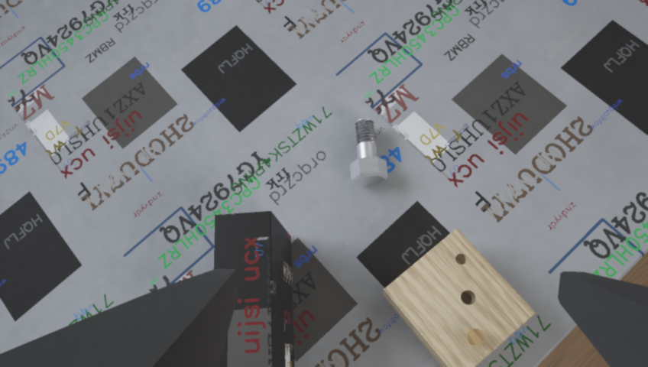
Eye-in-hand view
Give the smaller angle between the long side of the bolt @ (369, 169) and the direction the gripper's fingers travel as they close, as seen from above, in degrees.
87 deg
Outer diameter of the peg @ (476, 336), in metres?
0.010 metres
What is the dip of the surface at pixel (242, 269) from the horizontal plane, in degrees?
0 deg
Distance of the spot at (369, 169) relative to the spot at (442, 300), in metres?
0.111 metres
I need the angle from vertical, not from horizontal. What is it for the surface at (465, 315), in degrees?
90 deg
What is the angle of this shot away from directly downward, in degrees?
19 deg
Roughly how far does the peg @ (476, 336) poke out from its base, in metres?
0.008 metres
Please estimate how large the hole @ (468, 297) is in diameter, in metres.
0.010 metres
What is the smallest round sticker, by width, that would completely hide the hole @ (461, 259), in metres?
0.008 metres
